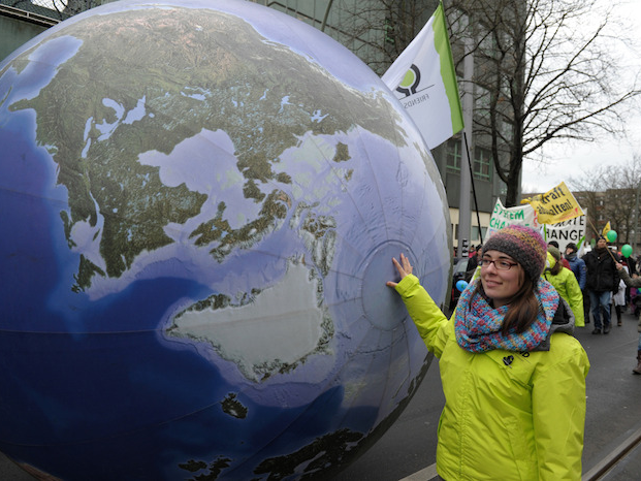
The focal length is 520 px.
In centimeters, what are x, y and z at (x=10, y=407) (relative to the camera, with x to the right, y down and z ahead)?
(-116, 62, 190)

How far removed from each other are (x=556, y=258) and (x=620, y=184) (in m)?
43.9

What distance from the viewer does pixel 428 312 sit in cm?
217

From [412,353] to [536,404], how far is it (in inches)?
25.0

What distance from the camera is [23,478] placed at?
339 centimetres

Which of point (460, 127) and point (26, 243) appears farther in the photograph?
point (460, 127)

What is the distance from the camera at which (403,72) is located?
6.75 m

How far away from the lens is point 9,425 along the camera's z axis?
1.95m

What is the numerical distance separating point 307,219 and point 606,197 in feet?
178

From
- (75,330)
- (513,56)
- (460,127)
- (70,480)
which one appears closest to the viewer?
(75,330)

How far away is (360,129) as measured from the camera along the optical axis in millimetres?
2119

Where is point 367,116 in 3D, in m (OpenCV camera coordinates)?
(0.20, -0.53, 2.19)

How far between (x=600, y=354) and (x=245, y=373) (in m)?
7.80

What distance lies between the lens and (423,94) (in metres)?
6.88

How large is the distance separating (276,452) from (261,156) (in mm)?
1150

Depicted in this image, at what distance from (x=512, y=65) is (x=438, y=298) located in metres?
17.7

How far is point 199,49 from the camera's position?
6.56 feet

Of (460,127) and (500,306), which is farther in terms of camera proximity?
(460,127)

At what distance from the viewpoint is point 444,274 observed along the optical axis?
255 cm

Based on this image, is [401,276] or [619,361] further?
[619,361]

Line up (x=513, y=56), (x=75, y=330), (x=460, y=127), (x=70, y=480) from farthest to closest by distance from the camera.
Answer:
(x=513, y=56), (x=460, y=127), (x=70, y=480), (x=75, y=330)

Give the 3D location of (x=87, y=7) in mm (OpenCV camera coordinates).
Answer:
(-6028, -6014, 13165)

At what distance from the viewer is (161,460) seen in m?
1.89
